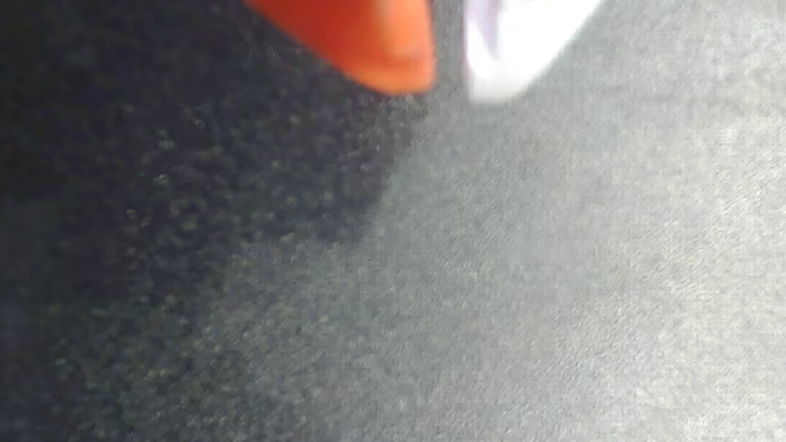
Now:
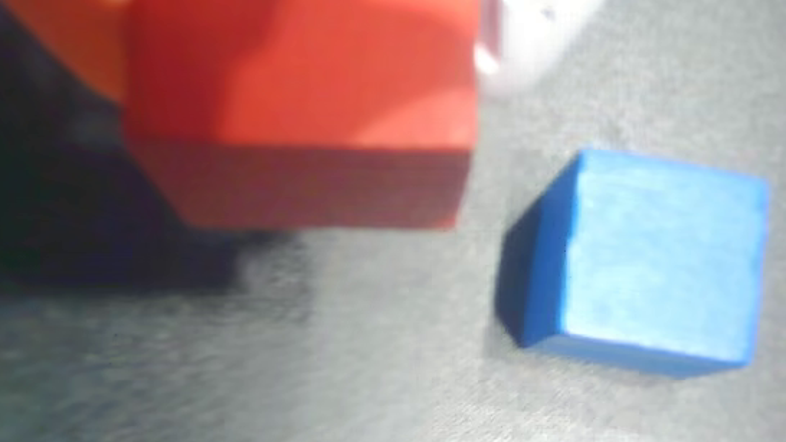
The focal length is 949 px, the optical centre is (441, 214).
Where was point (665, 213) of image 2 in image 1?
out of view
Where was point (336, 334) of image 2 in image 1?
out of view
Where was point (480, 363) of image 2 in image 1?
out of view
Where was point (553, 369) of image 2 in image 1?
out of view
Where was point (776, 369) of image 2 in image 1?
out of view
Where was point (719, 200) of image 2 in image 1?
out of view
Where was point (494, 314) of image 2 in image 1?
out of view
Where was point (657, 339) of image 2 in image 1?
out of view
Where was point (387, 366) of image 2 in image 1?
out of view
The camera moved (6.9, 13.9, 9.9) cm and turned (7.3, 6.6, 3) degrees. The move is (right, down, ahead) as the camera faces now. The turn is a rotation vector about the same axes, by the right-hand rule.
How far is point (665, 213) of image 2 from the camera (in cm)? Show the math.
Same point in image 1: out of view, so can't triangulate
Depth by eye ~ 12.4 cm
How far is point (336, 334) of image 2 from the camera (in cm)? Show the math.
Same point in image 1: out of view, so can't triangulate
Depth by eye ~ 14.6 cm
